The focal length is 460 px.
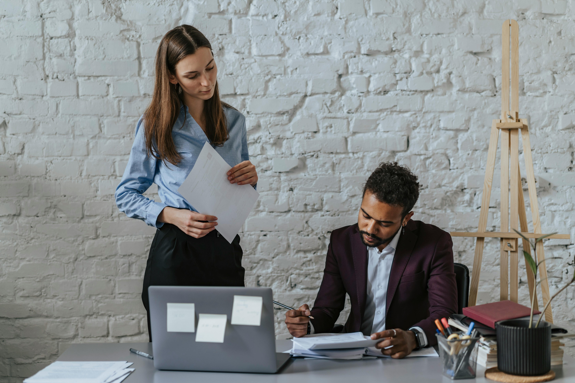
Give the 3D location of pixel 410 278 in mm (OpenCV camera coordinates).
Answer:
(460, 323, 1717)

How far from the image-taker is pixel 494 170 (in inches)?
92.9

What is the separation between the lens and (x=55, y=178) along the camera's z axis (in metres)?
2.24

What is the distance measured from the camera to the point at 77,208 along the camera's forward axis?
2252 millimetres

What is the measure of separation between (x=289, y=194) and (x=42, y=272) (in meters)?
1.27

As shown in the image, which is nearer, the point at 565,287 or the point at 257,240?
the point at 565,287

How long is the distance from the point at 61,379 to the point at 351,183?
156cm

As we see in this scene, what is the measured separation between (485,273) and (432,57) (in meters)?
1.14

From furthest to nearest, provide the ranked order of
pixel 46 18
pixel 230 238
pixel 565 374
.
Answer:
pixel 46 18 > pixel 230 238 > pixel 565 374

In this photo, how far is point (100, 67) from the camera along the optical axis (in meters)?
2.23

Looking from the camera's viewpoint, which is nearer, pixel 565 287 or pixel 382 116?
pixel 565 287

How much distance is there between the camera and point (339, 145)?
2.32 m

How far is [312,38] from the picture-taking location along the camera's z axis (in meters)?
2.30

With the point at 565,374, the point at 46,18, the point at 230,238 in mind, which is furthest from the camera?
the point at 46,18

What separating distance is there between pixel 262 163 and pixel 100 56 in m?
0.94

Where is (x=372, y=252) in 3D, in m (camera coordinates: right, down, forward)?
(0.34, 0.24, 1.83)

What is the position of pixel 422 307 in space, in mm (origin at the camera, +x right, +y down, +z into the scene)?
(514, 444, 1753)

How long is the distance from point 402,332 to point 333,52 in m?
1.49

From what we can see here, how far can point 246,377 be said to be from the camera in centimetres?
117

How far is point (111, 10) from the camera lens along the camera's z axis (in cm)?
224

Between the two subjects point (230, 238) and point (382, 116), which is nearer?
point (230, 238)

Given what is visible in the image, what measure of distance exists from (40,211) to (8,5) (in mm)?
997

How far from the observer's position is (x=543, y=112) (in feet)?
7.64
